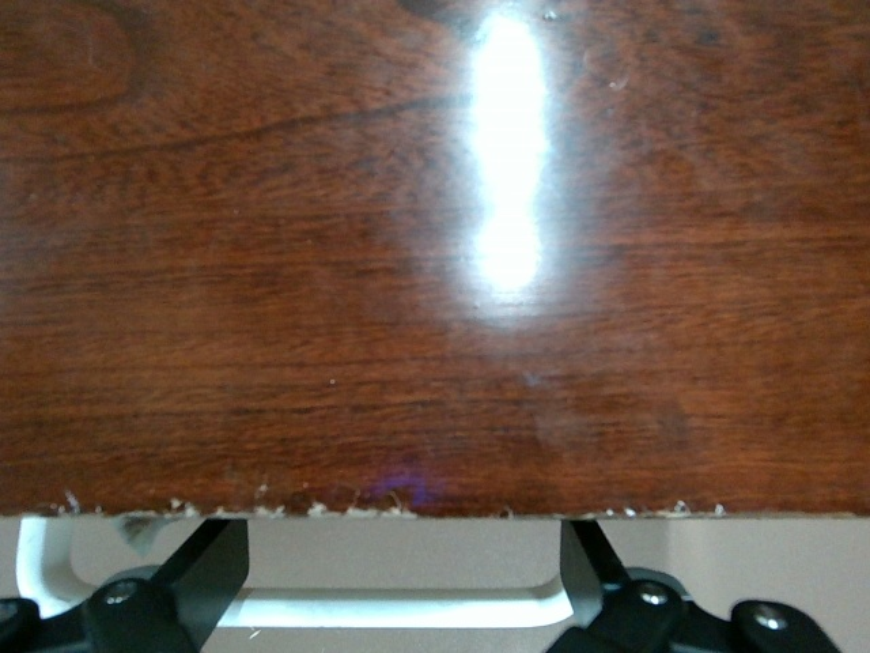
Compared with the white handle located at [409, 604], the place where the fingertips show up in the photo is higher.
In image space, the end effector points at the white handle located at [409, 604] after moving down.
